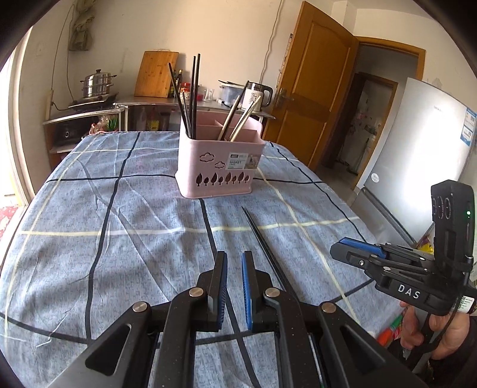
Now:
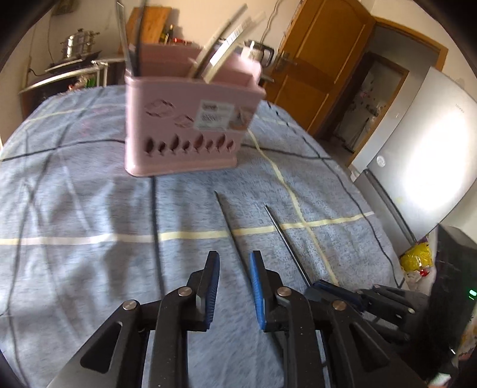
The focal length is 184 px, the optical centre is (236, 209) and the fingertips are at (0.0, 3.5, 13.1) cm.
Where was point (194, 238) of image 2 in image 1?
[231, 230]
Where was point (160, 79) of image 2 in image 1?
[207, 140]
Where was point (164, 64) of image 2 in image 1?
[205, 127]
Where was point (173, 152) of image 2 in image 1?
[213, 184]
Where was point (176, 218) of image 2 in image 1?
[219, 220]
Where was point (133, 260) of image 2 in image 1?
[197, 241]
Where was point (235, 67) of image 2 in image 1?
[246, 126]
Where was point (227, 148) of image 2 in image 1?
[245, 181]
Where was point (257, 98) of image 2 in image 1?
[261, 149]
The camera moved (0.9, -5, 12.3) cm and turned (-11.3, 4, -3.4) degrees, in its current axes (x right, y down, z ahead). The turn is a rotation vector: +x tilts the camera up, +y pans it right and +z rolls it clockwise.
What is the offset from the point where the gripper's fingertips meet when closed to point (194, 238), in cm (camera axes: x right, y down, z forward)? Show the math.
Match in image 1: (231, 230)
Lens distortion: small
Corrected for the turn = (231, 230) rotated by (11.3, -4, 3.4) degrees = (218, 193)
Shift in y = 193 − 238 = -45 px
Pixels from centre = 193 − 209 = -16 px
Depth = (focal length × move down − pixels from centre × move ahead) ÷ shift = (184 × (-5) − (-16) × 12.3) ÷ (-45) = (-920 − (-196.8)) ÷ (-45) = -723.2 ÷ (-45) = 16.1 cm
Right of the camera ≈ -3.8 cm
Down from the camera ≈ 2.7 cm
From the fingertips = (right, down, depth) − fingertips = (-3.8, 2.7, 16.1) − (0.0, 3.5, 13.1) = (-3.8, -0.8, 3.0) cm
Between the fingers? no
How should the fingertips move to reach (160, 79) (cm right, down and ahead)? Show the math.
Match in image 1: (207, 140)
Lens distortion: too large to triangulate
Depth ≈ 11.4 cm
Right of the camera ≈ -6.3 cm
Down from the camera ≈ -10.7 cm
From the fingertips = (right, down, depth) − fingertips = (-6.3, -10.7, 11.4) − (0.0, 3.5, 13.1) = (-6.3, -14.2, -1.7) cm
Between the fingers? no
